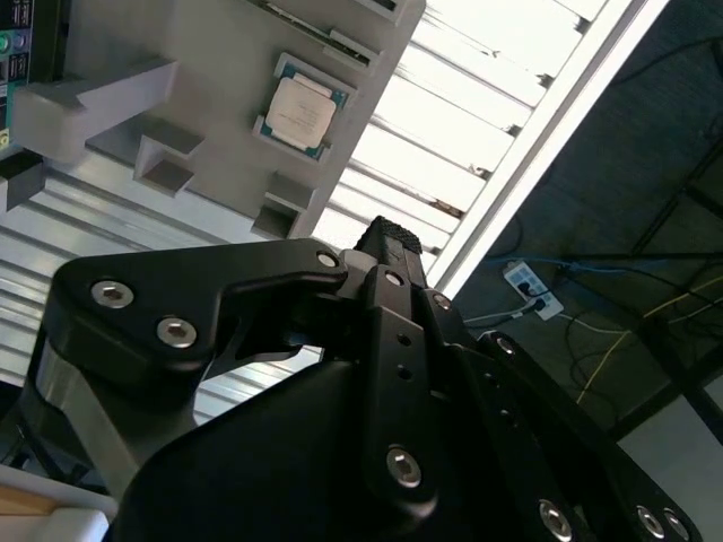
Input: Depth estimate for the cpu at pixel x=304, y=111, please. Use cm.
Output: Somewhere near 32.1 cm.
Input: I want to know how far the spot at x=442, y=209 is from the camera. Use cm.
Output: Its depth is about 38.2 cm.
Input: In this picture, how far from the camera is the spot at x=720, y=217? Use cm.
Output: I'd estimate 119.4 cm.
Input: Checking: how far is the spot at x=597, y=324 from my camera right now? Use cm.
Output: Roughly 144.2 cm from the viewpoint.
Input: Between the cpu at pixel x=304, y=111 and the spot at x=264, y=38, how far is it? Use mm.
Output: That's roughly 55 mm.
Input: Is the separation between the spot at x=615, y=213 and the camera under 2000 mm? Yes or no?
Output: Yes
